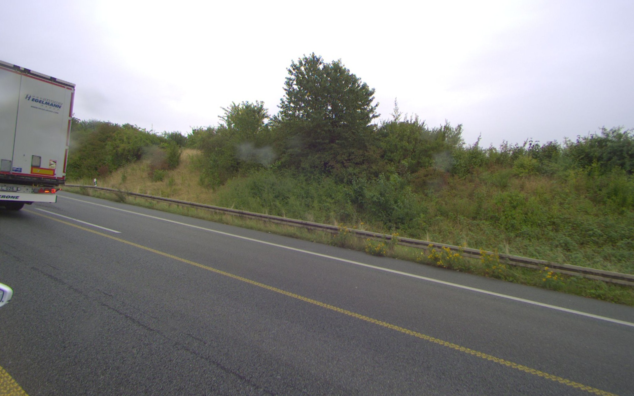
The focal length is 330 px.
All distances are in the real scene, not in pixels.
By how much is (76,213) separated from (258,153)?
16551mm

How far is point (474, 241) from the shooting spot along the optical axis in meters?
13.7

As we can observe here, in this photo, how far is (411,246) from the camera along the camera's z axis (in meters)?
12.3

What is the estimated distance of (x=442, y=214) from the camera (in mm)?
17016

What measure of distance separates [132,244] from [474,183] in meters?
17.3

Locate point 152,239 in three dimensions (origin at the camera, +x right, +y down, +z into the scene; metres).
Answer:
(-4.58, 0.87, 8.98)

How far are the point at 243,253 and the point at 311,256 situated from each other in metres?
2.03

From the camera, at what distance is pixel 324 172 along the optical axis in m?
23.2

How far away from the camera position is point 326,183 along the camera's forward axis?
20.3 m

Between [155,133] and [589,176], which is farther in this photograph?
[155,133]

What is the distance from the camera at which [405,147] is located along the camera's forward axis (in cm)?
2254

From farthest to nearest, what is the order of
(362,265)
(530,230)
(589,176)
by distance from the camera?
(589,176)
(530,230)
(362,265)

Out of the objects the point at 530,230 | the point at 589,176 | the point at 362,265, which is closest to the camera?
the point at 362,265

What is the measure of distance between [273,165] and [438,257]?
16.7 m

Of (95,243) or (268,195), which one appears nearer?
(95,243)

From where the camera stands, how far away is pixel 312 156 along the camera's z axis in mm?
22731

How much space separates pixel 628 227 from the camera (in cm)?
1299

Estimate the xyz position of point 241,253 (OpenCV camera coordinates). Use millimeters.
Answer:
(-2059, 1204, 8718)

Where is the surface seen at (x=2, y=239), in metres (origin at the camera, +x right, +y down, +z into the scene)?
(-6.46, 0.63, 6.65)

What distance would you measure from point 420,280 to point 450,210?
32.4 feet

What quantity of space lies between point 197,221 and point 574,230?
16896 millimetres

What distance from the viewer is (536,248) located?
12.3 meters
